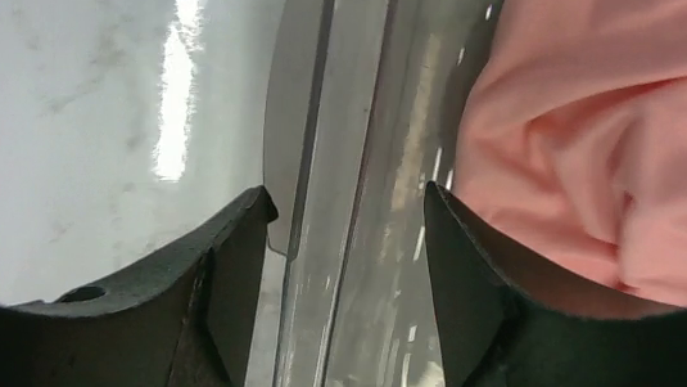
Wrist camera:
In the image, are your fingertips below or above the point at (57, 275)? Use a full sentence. The fingertips appear above the point at (57, 275) in the image.
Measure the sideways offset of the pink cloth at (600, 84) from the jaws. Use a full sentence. Laterally, the pink cloth at (600, 84) lies away from the gripper tips by 0.087 metres right.
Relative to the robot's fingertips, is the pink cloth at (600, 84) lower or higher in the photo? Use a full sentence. In the photo, the pink cloth at (600, 84) appears higher than the robot's fingertips.
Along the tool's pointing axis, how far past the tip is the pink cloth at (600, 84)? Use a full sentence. Depth-wise, along the approach, the pink cloth at (600, 84) lies in front of the fingers by 0.042 metres.
